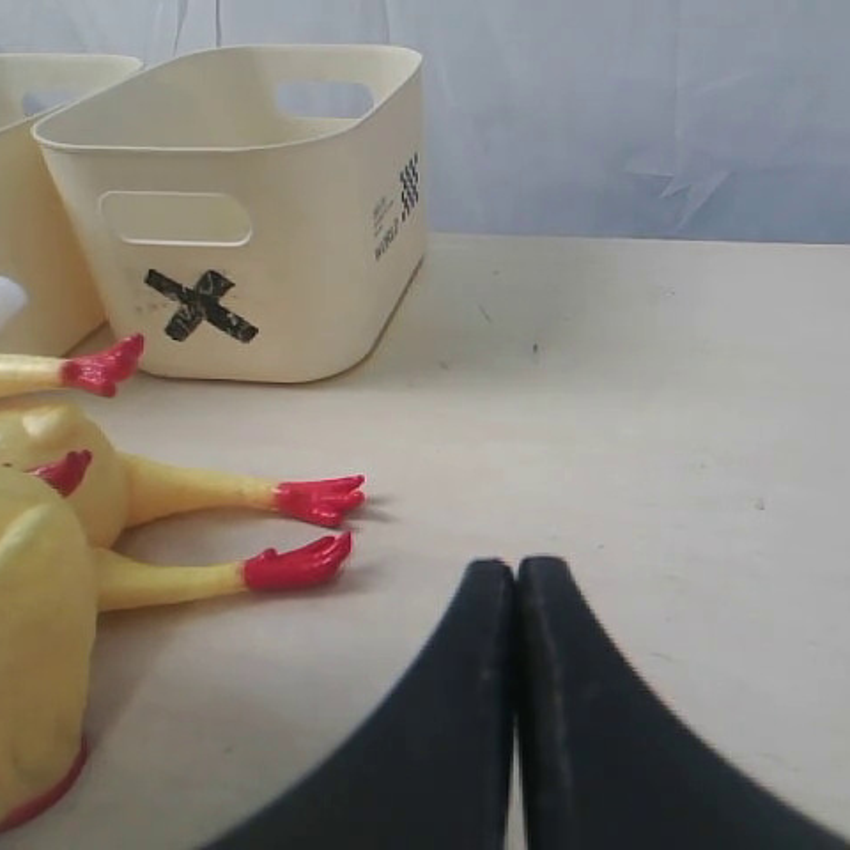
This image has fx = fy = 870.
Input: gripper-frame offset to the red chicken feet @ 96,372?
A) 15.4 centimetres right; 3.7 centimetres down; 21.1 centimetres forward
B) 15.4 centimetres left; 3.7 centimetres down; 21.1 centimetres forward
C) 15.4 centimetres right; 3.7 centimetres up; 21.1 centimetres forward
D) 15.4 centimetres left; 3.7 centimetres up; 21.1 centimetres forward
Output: B
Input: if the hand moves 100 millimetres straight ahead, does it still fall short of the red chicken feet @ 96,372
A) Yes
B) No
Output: A
